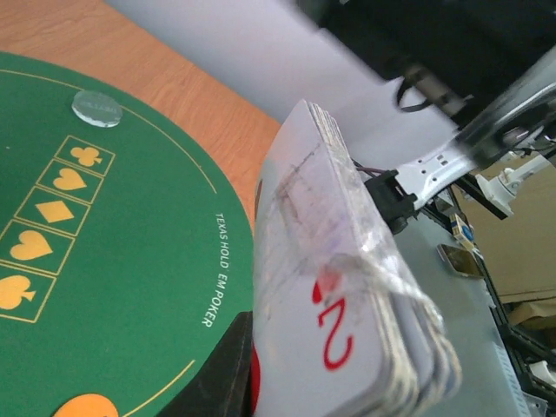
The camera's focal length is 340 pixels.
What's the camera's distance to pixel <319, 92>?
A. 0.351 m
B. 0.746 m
B.
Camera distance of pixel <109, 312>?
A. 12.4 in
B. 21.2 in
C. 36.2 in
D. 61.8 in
A.
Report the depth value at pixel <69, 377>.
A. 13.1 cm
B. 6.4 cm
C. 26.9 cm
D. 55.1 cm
C.
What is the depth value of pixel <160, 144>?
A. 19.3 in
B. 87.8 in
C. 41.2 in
A.
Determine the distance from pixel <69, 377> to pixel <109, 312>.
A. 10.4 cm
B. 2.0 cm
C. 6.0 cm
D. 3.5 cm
C.
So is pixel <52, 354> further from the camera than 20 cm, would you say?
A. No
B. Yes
B.
